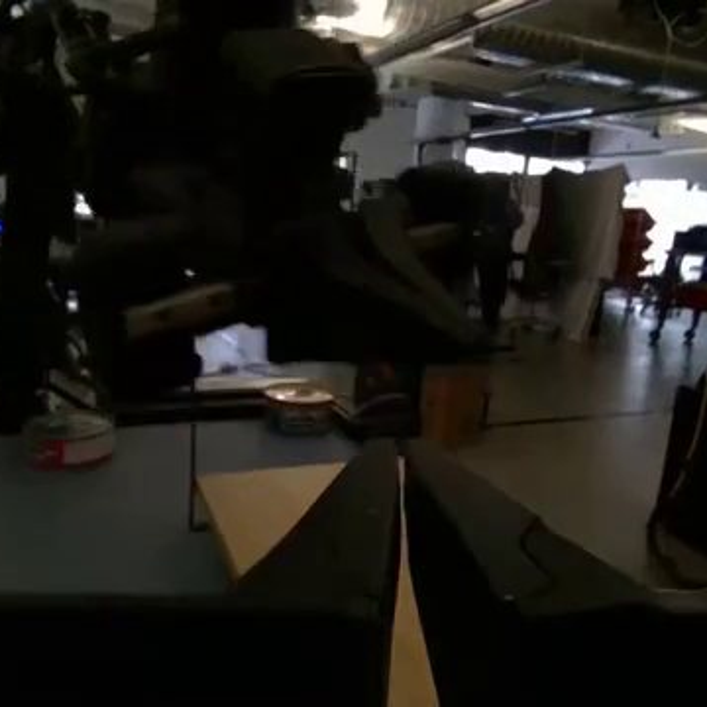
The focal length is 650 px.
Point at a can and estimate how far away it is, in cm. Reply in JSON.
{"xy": [67, 435], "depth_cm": 62.2}
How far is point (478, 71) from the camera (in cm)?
417.9
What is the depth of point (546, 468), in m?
2.633
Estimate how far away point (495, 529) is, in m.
0.072
